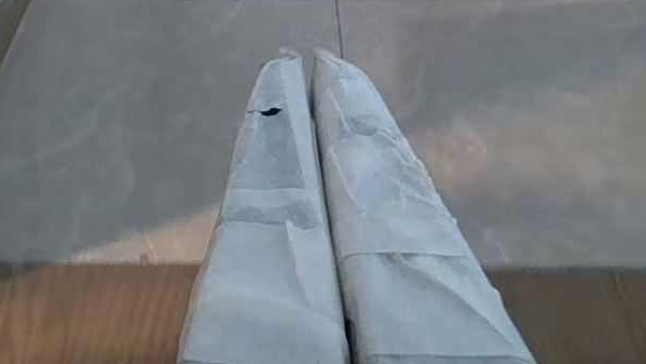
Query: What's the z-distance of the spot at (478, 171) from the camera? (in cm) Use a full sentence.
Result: The z-distance from the camera to the spot at (478, 171) is 105.6 centimetres.
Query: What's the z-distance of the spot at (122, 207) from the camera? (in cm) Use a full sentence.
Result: The z-distance from the camera to the spot at (122, 207) is 96.7 centimetres.
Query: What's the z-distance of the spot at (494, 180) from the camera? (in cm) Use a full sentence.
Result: The z-distance from the camera to the spot at (494, 180) is 104.5 centimetres.
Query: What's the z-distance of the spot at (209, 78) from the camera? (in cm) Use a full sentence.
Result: The z-distance from the camera to the spot at (209, 78) is 116.3 centimetres.
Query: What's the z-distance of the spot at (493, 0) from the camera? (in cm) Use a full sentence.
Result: The z-distance from the camera to the spot at (493, 0) is 136.0 centimetres.
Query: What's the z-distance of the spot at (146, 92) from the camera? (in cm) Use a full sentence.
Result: The z-distance from the camera to the spot at (146, 92) is 113.3 centimetres.
